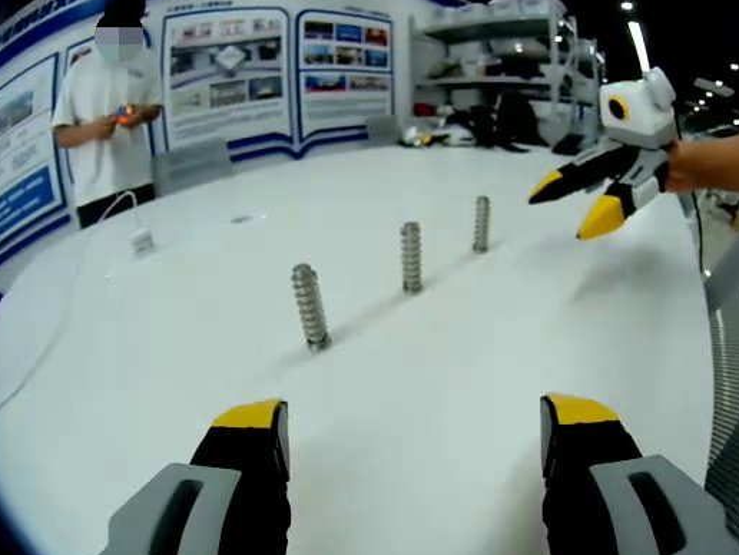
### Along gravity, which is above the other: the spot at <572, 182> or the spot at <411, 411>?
The spot at <572, 182> is higher.

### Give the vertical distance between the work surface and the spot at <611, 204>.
It's 3.2in up.

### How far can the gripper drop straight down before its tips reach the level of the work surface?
I'd estimate 1.4in.

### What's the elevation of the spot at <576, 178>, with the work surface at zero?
Its height is 3.4in.

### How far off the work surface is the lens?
The camera is at 5.5in.

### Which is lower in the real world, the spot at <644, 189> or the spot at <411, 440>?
It's the spot at <411, 440>.

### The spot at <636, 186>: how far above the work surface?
Its height is 4.0in.

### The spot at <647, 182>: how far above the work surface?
It's 4.2in up.

